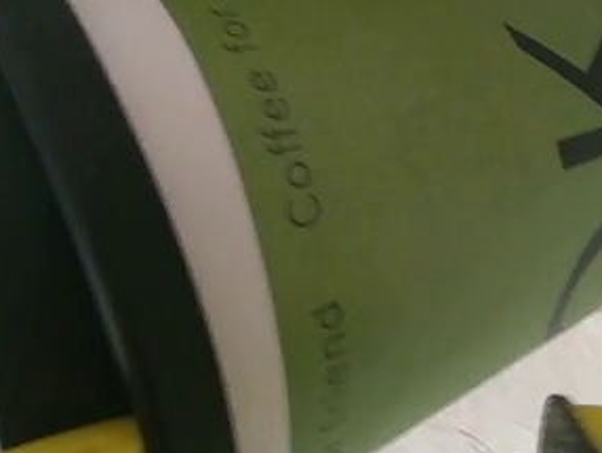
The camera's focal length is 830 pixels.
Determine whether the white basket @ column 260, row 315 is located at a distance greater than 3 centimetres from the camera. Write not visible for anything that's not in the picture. not visible
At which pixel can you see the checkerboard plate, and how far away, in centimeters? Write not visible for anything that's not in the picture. not visible
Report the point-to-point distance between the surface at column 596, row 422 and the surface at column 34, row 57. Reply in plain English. Straight-line distance, the surface at column 596, row 422 to the surface at column 34, row 57: 6.6 centimetres.
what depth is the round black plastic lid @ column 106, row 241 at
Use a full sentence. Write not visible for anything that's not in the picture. The z-distance from the camera to the round black plastic lid @ column 106, row 241 is 8.0 centimetres.
